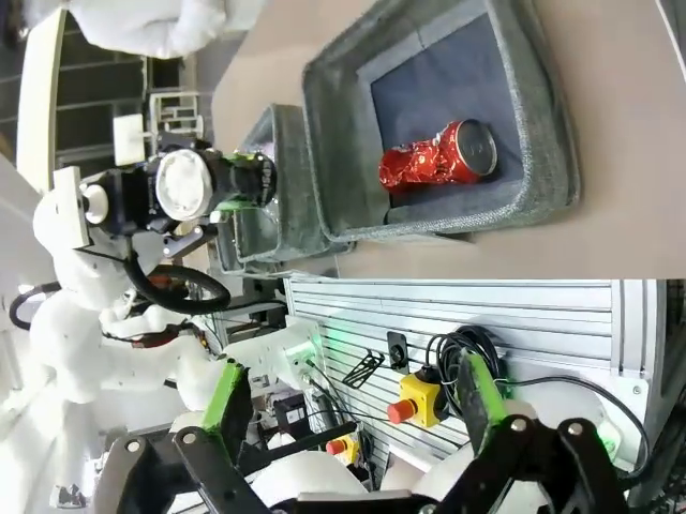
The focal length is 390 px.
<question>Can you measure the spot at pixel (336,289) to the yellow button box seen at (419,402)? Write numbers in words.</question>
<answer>Thirty-eight centimetres.</answer>
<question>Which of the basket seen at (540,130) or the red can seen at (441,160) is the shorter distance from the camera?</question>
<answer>The basket.</answer>
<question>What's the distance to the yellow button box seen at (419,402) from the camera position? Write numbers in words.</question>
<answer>Sixty-two centimetres.</answer>
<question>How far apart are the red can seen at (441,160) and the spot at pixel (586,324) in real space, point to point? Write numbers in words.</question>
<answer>Twenty-seven centimetres.</answer>
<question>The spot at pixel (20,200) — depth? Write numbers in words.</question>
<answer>Three hundred twenty-four centimetres.</answer>
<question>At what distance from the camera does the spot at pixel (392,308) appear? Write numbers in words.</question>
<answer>Seventy-five centimetres.</answer>
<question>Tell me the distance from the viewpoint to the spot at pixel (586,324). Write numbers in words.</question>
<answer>Forty centimetres.</answer>
